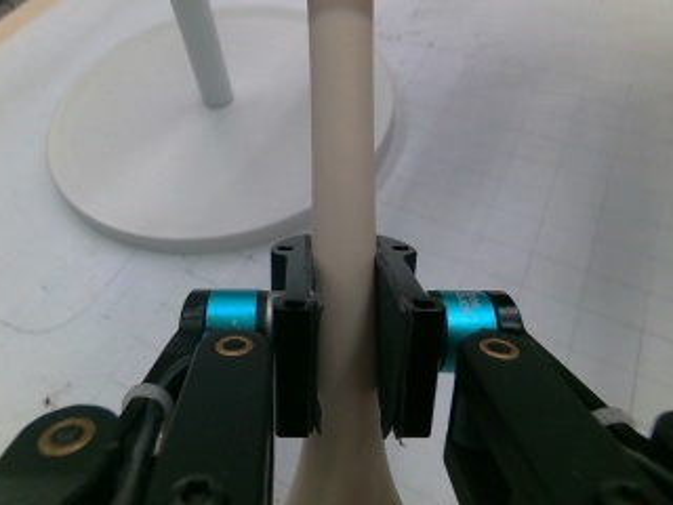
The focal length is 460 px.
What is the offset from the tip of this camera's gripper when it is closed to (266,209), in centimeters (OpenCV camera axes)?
(-3.4, -2.9, 10.9)

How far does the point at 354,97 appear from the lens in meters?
0.081

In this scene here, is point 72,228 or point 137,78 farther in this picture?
point 137,78

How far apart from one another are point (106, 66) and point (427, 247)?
243 millimetres

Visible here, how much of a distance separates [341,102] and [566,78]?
10.33 inches

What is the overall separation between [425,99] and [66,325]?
9.18 inches

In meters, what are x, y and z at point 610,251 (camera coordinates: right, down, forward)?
(0.125, 0.000, 0.221)

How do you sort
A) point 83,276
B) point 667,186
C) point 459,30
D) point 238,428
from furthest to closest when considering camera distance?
point 459,30 → point 667,186 → point 83,276 → point 238,428

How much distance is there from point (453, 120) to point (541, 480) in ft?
0.811

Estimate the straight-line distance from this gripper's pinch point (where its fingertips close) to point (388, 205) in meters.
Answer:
0.130

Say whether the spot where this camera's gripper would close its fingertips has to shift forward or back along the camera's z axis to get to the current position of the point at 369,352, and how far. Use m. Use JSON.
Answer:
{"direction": "back", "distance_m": 0.020}

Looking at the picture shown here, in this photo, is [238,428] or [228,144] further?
[228,144]

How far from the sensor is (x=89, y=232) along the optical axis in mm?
231

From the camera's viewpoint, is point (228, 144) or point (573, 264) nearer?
point (573, 264)

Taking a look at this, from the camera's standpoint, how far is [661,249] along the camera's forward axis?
22.1 cm

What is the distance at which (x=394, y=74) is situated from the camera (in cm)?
29.6

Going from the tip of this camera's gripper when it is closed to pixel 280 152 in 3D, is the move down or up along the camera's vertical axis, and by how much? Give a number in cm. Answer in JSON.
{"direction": "up", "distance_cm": 6.1}

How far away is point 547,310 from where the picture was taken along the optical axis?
0.204 metres

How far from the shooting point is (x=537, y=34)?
31.6 cm

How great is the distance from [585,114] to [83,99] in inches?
11.82

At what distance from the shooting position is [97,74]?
0.286 m

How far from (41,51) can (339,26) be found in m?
0.348

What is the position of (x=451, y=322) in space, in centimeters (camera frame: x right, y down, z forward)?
(2.0, 1.2, 8.1)

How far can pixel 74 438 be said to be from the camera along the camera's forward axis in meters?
0.054

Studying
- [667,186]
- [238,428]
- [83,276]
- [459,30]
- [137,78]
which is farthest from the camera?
[459,30]

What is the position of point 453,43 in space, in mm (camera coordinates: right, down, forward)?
(77, -140, 313)

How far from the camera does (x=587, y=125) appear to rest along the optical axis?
26.7 centimetres
